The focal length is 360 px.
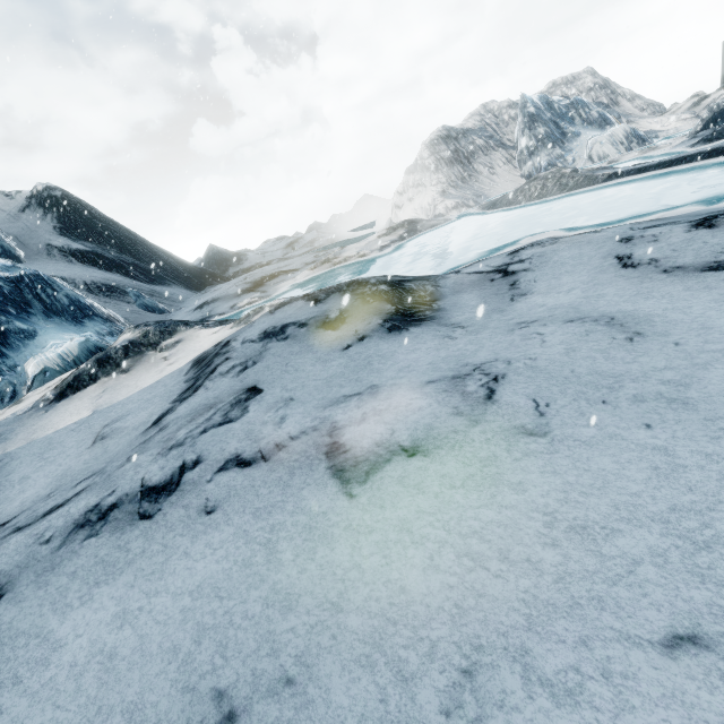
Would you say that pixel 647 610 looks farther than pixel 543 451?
No

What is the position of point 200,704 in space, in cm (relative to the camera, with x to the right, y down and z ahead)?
(-81, 172, 182)

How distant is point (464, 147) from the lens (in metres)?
24.9

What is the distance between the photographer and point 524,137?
79.4ft

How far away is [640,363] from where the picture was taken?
10.0ft

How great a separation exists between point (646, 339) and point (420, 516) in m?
2.74

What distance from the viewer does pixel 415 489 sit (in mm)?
2604

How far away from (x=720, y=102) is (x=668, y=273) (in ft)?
60.7

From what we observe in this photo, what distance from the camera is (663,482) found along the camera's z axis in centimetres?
203

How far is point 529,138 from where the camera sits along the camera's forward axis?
23.8 metres

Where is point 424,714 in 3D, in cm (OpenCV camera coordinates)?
(26, 144, 148)

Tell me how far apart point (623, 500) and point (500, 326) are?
2.93 metres

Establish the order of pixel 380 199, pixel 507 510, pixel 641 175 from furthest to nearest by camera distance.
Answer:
pixel 380 199
pixel 641 175
pixel 507 510

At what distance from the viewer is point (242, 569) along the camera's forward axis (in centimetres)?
254

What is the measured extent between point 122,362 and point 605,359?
10016 millimetres

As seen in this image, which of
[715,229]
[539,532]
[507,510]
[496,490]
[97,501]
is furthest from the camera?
[715,229]

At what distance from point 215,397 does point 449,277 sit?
5.19m

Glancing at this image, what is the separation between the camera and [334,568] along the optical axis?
7.48 feet

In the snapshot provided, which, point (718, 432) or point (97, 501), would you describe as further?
point (97, 501)

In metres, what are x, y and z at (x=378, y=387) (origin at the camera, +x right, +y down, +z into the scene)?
(0.18, 0.28, 4.04)

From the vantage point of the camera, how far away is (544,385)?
10.3ft

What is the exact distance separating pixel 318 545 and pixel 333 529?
143 millimetres

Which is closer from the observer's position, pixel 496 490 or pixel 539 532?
pixel 539 532
